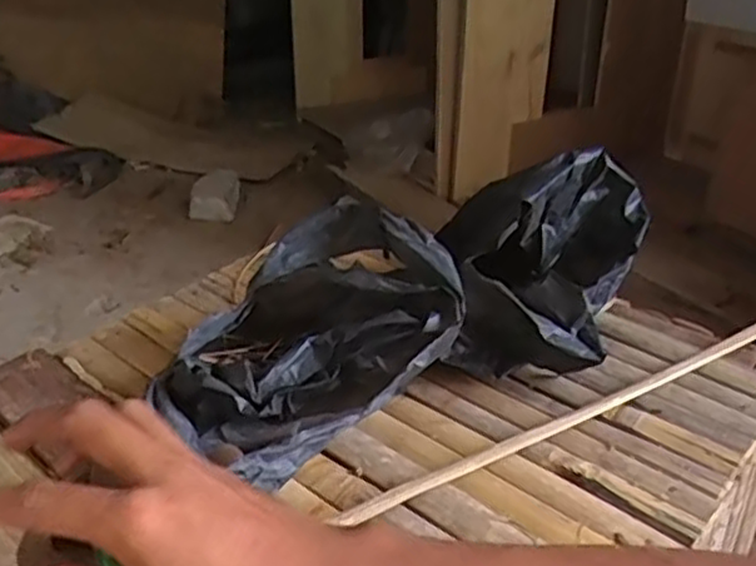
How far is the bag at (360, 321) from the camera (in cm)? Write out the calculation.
Edges: (146, 400), (646, 206)
Physical size ≈ 38.2 cm
Size in pixels = √((646 − 146)² + (400 − 206)²) = 536 px
Focal length ≈ 770 px
Depth = focal length × physical size / size in pixels = 770 × 38.2 / 536 = 54.9 cm
